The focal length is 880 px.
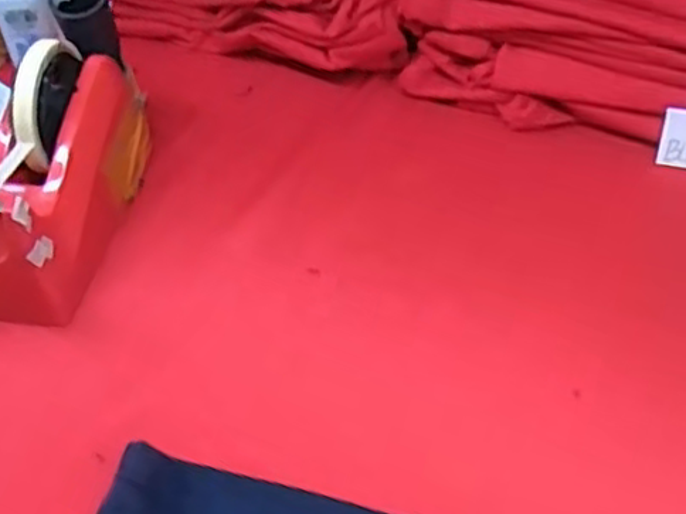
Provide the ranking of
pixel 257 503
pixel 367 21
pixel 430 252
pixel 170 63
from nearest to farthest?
pixel 257 503 < pixel 430 252 < pixel 367 21 < pixel 170 63

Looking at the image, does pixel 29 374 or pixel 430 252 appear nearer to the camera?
pixel 29 374

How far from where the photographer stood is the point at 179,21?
30.06 inches

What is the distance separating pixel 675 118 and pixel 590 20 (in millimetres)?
93

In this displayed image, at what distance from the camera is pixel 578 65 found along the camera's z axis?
2.133ft

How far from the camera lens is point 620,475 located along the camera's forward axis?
48.5 centimetres

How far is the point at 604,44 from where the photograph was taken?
0.636m

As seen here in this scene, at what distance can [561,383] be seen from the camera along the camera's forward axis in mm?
529

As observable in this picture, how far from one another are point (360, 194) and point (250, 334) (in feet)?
0.479

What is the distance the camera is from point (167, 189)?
64.4cm

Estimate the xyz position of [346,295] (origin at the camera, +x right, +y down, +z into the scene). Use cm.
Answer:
(0.2, 2.5, 58.1)

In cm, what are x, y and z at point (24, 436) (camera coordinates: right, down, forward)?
(-18.6, 10.5, 50.6)

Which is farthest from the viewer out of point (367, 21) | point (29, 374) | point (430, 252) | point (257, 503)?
point (367, 21)

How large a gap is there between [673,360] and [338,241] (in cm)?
22.9

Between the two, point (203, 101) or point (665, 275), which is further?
point (203, 101)

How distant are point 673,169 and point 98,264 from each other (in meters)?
0.414

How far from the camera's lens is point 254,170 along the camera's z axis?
665 millimetres

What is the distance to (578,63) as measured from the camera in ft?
2.130

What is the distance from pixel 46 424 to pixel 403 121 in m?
0.355

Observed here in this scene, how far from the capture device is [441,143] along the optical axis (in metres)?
0.677

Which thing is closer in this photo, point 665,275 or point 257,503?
point 257,503

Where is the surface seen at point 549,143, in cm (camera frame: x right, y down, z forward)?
(15.6, -8.6, 67.3)

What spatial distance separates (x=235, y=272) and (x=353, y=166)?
13.3cm
